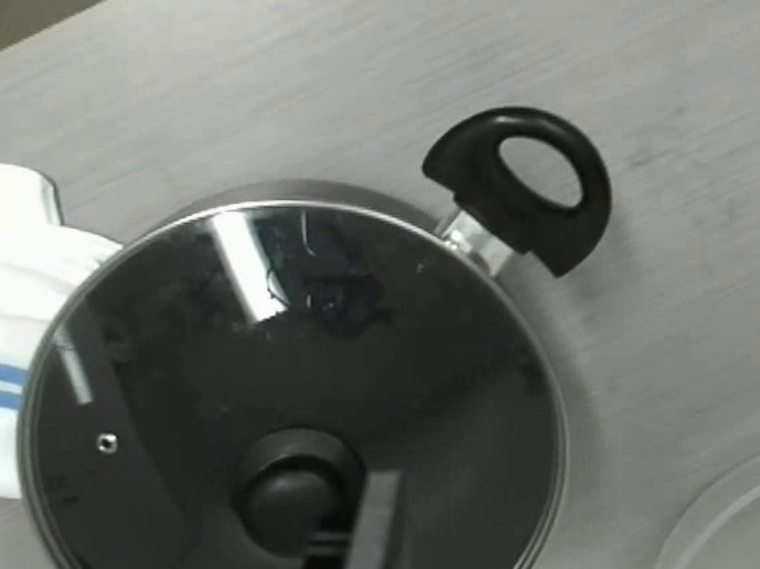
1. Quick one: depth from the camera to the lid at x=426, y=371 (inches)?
17.1 in
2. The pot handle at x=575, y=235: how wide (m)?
0.079 m
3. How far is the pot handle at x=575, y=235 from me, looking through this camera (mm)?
433 mm
